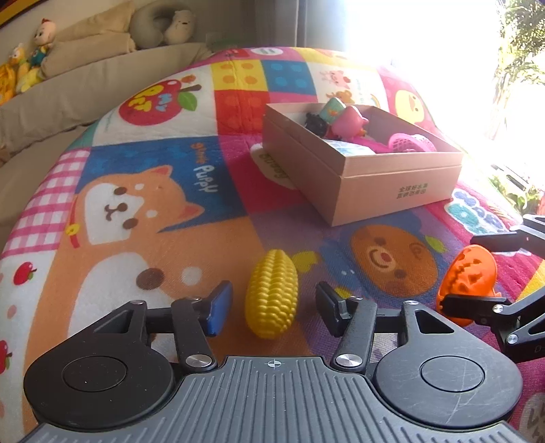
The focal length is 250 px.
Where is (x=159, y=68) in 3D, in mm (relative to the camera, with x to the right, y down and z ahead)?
(-465, -640, 818)

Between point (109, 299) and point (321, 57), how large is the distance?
0.596 m

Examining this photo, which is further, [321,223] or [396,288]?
[321,223]

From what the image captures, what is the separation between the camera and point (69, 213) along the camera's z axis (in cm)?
21.5

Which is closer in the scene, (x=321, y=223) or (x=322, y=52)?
(x=321, y=223)

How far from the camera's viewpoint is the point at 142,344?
6.4 cm

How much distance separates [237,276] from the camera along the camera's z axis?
18.0 centimetres

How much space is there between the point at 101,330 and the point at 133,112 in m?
0.378

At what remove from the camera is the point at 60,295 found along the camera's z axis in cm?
14.3

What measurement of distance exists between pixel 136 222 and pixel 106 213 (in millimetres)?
46

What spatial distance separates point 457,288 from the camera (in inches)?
5.40

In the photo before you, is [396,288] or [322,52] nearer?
[396,288]

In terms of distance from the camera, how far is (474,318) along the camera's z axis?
0.390 feet

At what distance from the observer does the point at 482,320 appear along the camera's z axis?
0.373ft

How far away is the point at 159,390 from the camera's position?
0.047 m

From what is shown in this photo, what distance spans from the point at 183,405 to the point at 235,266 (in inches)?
5.67

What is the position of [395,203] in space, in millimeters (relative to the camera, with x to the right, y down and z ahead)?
(124, -22, 237)
